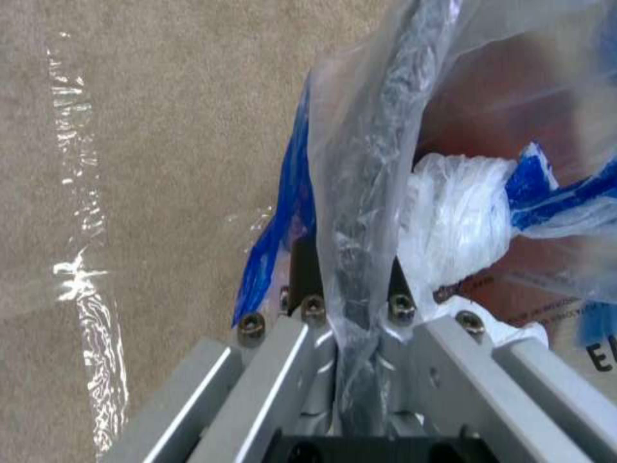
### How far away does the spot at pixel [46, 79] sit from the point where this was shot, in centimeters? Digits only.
38.6

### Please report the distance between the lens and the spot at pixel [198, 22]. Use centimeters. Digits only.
44.9

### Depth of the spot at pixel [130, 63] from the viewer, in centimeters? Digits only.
41.5

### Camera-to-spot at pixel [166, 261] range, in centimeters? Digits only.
39.2

